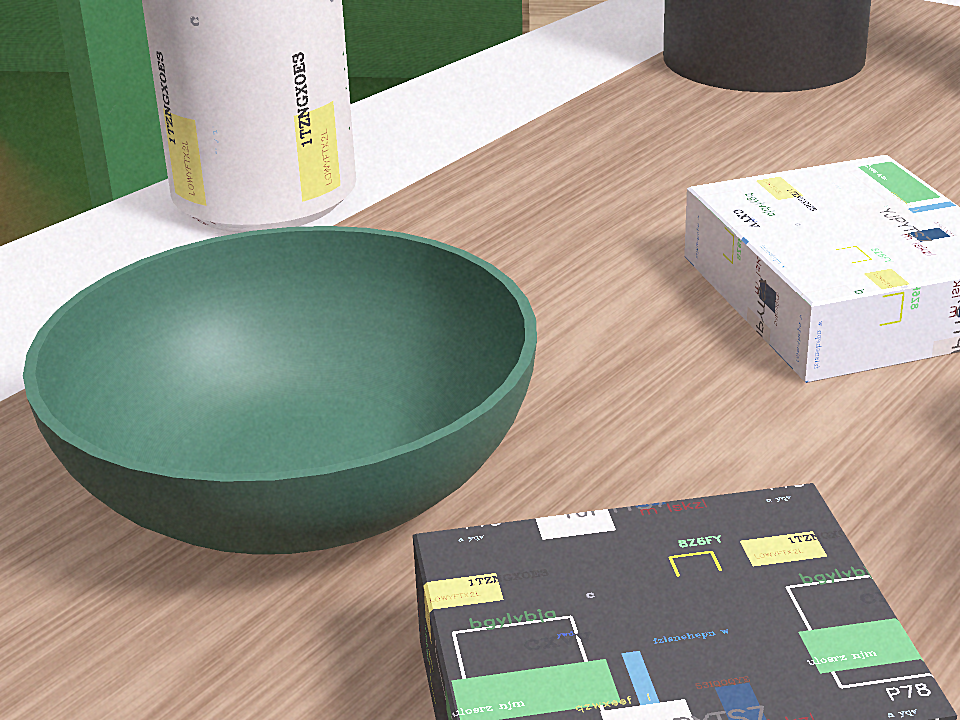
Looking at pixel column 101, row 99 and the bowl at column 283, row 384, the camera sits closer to the bowl at column 283, row 384.
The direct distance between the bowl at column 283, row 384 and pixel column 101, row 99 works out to 54.9 inches.
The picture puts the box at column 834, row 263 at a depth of 18.0 inches.
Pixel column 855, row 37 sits 25.7 inches from the camera.
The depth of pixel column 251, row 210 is 21.2 inches.
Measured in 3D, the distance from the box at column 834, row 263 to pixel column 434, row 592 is 7.5 inches.
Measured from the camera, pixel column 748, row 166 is 23.0 inches away.
